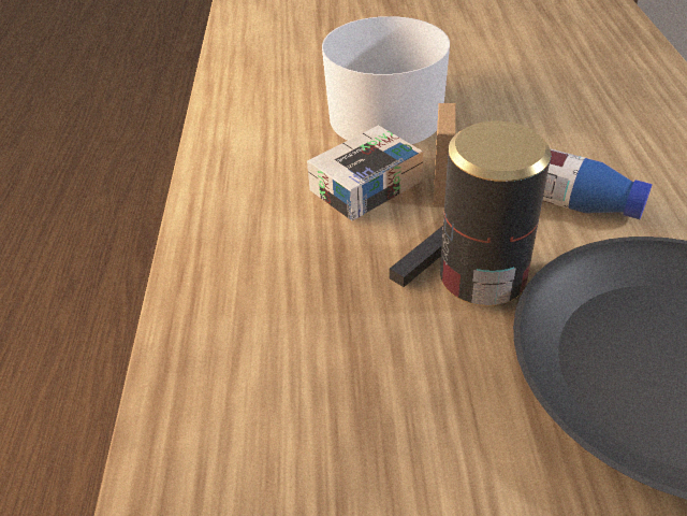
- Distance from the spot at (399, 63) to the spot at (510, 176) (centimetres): 34.2
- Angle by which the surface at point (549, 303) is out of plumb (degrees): 58
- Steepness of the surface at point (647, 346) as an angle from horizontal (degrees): 0
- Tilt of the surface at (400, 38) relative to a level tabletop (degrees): 88
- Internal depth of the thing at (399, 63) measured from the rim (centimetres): 7.7
